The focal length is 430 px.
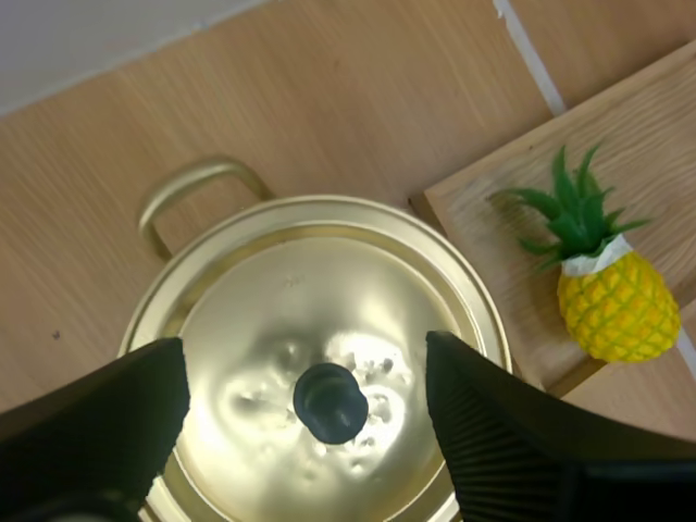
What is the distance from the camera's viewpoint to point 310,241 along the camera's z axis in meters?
0.18

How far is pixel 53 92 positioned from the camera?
0.749 ft

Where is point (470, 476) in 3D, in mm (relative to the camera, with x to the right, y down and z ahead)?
(24, 45, 87)

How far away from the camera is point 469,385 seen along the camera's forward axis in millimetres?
87

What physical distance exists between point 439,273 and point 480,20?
198 mm

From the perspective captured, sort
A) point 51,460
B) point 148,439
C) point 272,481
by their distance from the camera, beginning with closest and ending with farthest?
point 51,460 < point 148,439 < point 272,481

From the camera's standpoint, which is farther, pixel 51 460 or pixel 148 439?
pixel 148 439

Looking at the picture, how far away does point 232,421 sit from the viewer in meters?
0.17

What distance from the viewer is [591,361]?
27.7cm

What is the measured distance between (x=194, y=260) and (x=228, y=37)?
0.15 meters

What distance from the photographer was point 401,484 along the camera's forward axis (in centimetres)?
18.7

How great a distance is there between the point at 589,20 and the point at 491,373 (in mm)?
323

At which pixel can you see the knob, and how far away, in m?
(332, 404), 0.151 m

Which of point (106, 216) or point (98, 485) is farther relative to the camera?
point (106, 216)

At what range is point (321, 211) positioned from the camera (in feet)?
0.58

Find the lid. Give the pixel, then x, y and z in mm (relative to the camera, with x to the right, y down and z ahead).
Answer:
(317, 338), at (-16, 33, 178)

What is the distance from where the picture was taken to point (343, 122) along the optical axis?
0.26 m

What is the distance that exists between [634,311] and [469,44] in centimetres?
19.6

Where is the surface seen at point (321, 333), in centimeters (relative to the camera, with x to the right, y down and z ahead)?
(-1.4, 3.1, 17.8)
